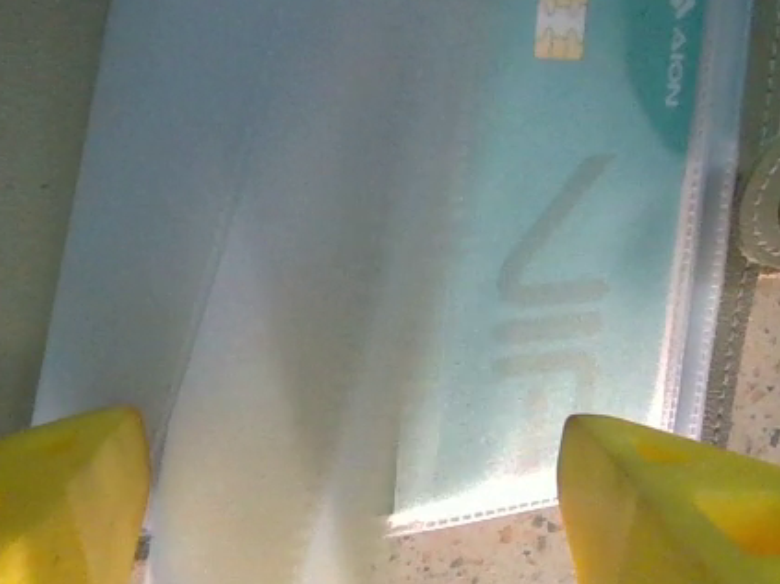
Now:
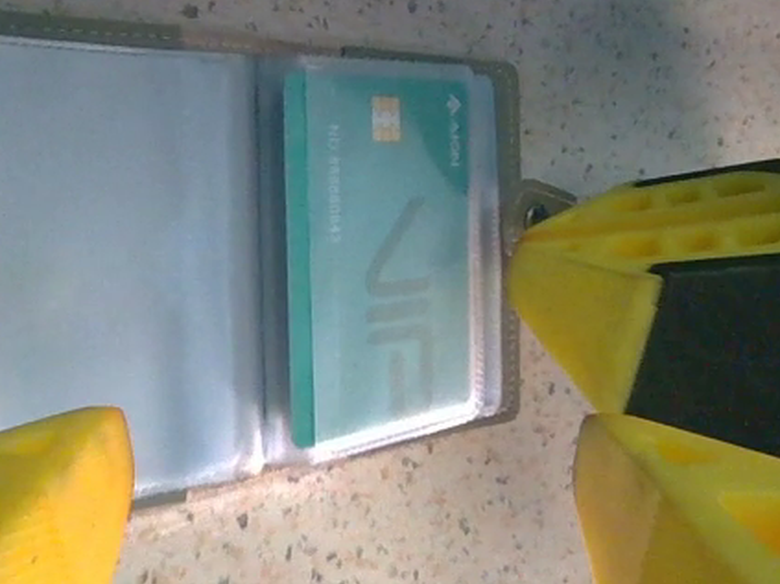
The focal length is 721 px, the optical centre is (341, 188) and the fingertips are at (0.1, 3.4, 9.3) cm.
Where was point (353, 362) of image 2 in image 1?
[465, 401]
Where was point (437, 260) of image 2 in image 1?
[621, 255]
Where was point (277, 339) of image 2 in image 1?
[356, 362]
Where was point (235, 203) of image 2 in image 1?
[301, 150]
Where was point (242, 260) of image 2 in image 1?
[305, 239]
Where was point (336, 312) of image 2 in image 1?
[445, 327]
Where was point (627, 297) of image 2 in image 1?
out of view
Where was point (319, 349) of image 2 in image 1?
[414, 383]
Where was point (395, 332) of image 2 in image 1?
[538, 360]
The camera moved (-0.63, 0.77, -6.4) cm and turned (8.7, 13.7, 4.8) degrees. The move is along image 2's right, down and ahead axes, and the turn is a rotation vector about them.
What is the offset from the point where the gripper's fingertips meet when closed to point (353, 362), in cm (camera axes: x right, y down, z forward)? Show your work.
Same point in image 1: (465, 401)
Lens distortion: small
Corrected for the turn = (465, 401) rotated by (-8.7, -13.7, -4.8) degrees = (316, 518)
Shift in y = 518 - 362 = 156 px
Pixels from centre = 518 - 188 = 330 px
Depth = (focal length * move down - pixels from centre * move ahead) / shift = (721 * 0.77 - 330 * (-6.4)) / 156 = (555.17 - (-2112)) / 156 = 2667.17 / 156 = 17.1 cm
Right of the camera = (x - centre x) * depth / focal length = (353 - 341) * 17.1 / 721 = 0.3 cm
Down from the camera = (y - centre y) * depth / focal length = (362 - 188) * 17.1 / 721 = 4.1 cm
From the fingertips = (right, down, depth) - fingertips = (0.3, 4.1, 17.1) - (0.1, 3.4, 9.3) = (0.2, 0.7, 7.8) cm
Would closing now pinch that exact spot? no
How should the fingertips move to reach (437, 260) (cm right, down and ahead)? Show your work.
Same point in image 1: (621, 255)
Lens distortion: small
Corrected for the turn = (621, 255) rotated by (-8.7, -13.7, -4.8) degrees = (449, 345)
Shift in y = 345 - 260 = 85 px
Pixels from centre = 345 - 188 = 157 px
Depth = (focal length * move down - pixels from centre * move ahead) / shift = (721 * 0.77 - 157 * (-6.4)) / 85 = (555.17 - (-1004.8)) / 85 = 1559.97 / 85 = 18.4 cm
Right of the camera = (x - centre x) * depth / focal length = (437 - 341) * 18.4 / 721 = 2.4 cm
Down from the camera = (y - centre y) * depth / focal length = (260 - 188) * 18.4 / 721 = 1.8 cm
From the fingertips = (right, down, depth) - fingertips = (2.4, 1.8, 18.4) - (0.1, 3.4, 9.3) = (2.3, -1.6, 9.1) cm
Would closing now pinch that exact spot? no
